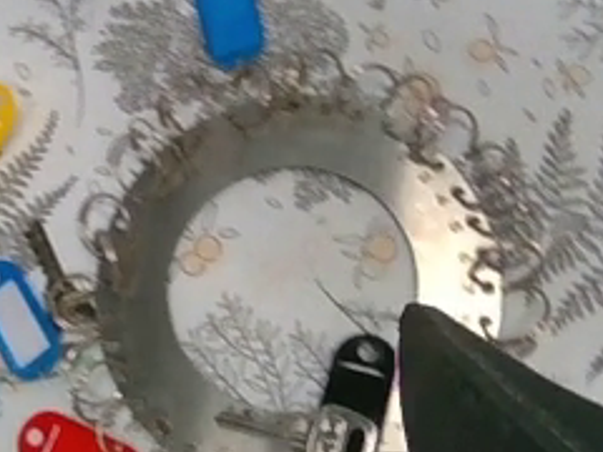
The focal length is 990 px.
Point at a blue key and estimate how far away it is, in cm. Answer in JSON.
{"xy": [227, 8], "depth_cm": 37.0}
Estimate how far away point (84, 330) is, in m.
0.35
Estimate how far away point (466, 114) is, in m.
0.34
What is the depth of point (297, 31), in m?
0.37
